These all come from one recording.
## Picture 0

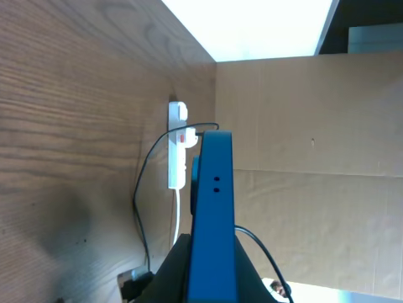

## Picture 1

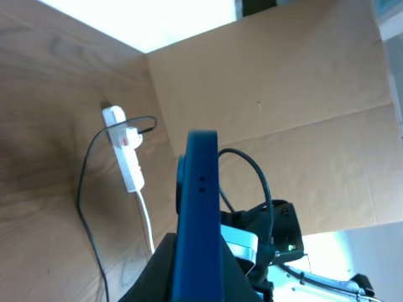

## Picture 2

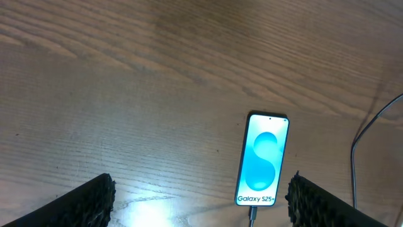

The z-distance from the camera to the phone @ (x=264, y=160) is 0.341 meters.
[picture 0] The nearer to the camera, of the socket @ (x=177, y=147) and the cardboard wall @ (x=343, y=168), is the socket.
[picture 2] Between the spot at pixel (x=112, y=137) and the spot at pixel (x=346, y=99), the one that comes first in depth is the spot at pixel (x=112, y=137).
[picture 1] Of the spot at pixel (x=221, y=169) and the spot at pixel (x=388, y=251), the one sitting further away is the spot at pixel (x=388, y=251).
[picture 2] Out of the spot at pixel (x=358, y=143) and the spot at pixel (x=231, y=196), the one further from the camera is the spot at pixel (x=358, y=143).
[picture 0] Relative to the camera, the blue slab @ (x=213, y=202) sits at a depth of 0.084 meters.
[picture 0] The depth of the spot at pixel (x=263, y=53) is 0.923 meters.
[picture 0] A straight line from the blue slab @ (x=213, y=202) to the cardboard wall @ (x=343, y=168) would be 0.955 meters long.
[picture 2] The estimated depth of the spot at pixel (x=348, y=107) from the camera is 0.381 meters.
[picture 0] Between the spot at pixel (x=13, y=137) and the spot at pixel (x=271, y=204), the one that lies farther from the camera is the spot at pixel (x=271, y=204).
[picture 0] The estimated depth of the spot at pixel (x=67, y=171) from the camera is 0.348 meters.
